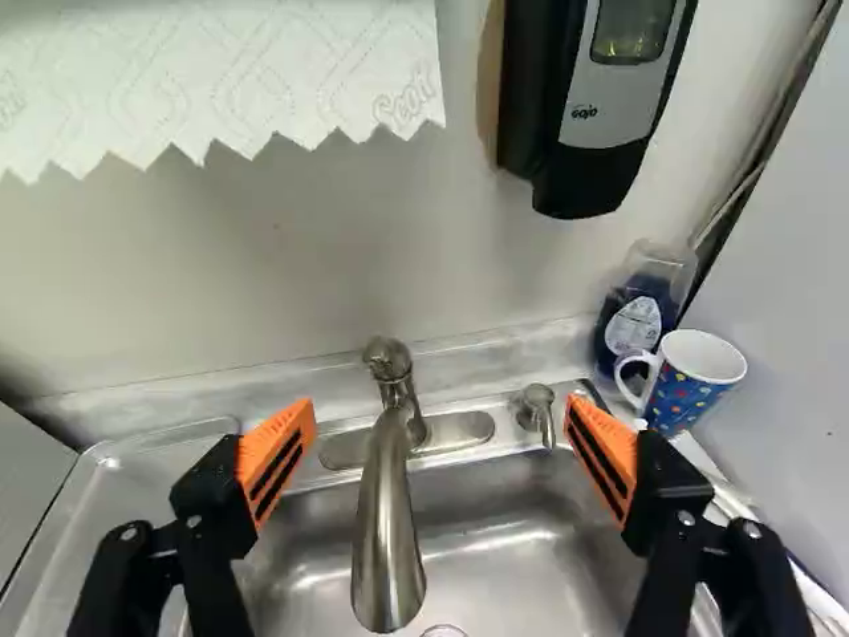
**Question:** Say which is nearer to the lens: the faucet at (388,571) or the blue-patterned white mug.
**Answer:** Closer: the faucet

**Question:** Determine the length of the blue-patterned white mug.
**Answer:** My estimate is 135 mm.

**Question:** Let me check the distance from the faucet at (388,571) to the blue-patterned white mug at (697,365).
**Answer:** ~400 mm

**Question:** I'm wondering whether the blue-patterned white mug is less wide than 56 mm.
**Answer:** No

